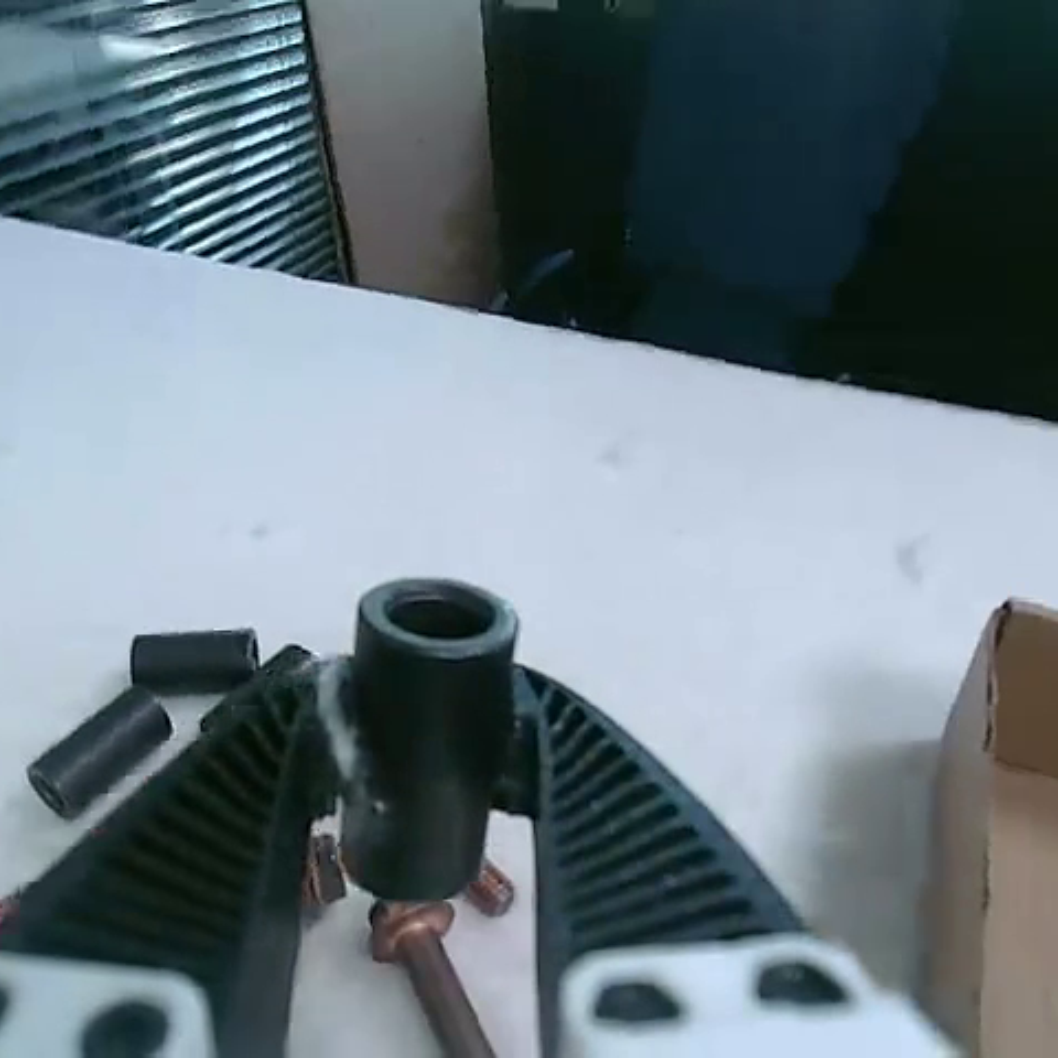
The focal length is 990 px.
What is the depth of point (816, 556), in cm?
34.5
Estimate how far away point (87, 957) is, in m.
0.081
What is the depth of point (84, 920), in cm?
8.6
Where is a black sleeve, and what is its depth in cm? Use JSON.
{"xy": [433, 702], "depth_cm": 11.6}
